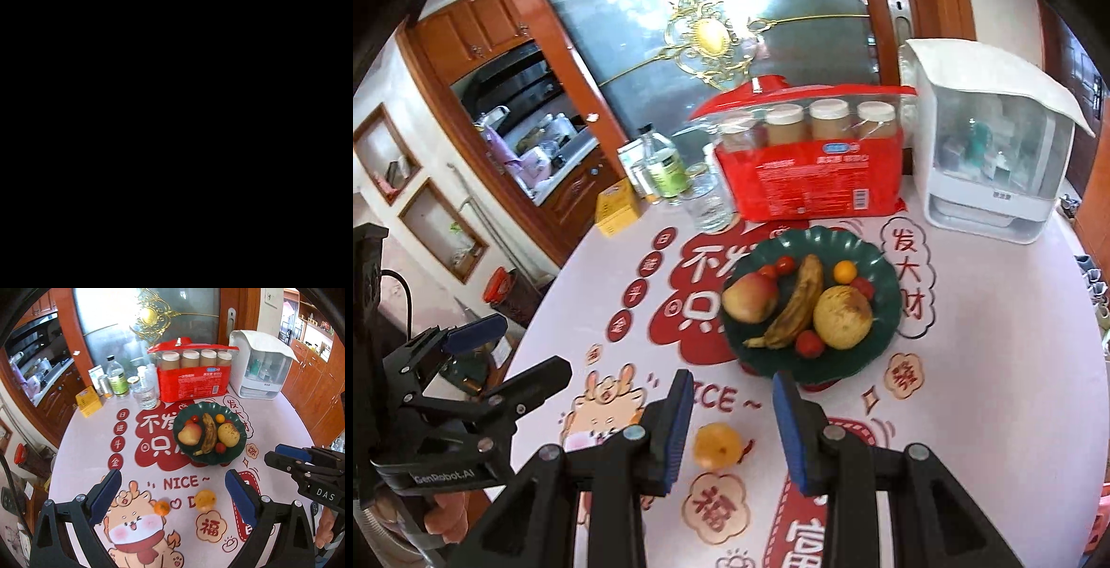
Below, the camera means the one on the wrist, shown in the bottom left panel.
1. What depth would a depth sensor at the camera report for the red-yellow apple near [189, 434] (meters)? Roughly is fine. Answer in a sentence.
The depth is 0.35m.
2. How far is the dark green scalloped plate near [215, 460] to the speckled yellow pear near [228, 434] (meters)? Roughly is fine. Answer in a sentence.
They're about 0.08m apart.
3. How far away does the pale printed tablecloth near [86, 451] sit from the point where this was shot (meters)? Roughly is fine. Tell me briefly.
Close to 0.41m.
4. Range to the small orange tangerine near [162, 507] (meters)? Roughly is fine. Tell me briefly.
About 0.27m from the camera.
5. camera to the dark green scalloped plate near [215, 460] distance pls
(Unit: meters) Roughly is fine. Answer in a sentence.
Its depth is about 0.35m.
